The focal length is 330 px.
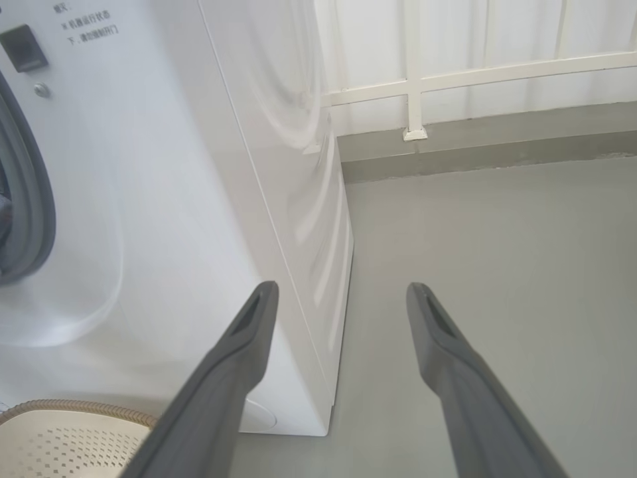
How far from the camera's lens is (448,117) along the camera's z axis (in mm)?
1153

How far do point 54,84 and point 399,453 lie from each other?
18.89 inches

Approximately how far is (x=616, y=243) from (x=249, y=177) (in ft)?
2.375

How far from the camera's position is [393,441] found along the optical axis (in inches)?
15.60

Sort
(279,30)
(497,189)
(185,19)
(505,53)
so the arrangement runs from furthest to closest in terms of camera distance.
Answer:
(505,53), (497,189), (279,30), (185,19)

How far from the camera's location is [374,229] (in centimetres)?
80.5

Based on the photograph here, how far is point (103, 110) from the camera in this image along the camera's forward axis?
0.616 ft

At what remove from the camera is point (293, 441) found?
1.378 feet

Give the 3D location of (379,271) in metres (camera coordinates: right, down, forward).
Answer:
(0.126, 0.069, 0.670)

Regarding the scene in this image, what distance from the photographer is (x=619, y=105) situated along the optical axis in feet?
3.223

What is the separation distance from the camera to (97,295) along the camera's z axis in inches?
12.13

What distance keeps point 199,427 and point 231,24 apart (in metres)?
0.248

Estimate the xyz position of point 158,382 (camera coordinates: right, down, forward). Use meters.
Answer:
(-0.182, 0.163, 0.364)

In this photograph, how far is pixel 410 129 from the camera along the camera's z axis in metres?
1.035

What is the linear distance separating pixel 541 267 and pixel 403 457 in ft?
1.426

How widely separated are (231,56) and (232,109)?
3.6cm

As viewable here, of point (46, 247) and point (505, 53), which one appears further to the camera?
point (505, 53)

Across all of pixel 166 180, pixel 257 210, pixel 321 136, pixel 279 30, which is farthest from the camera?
pixel 321 136

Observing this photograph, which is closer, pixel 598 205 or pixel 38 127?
pixel 38 127

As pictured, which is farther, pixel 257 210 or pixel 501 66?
pixel 501 66

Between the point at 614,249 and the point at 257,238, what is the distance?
0.697m

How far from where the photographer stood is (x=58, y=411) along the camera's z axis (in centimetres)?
38.4

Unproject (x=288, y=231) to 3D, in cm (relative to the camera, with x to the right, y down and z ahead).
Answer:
(-2.9, -0.7, 31.0)
